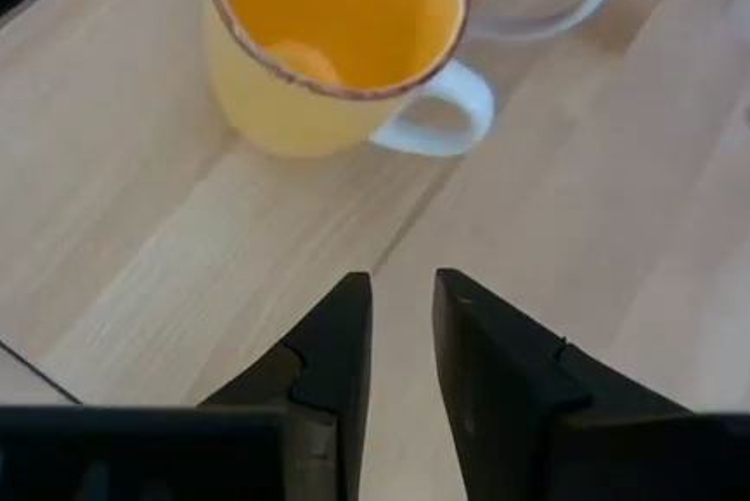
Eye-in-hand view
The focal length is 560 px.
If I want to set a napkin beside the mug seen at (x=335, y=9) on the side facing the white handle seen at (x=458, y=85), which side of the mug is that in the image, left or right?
right
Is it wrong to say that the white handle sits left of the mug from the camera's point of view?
yes
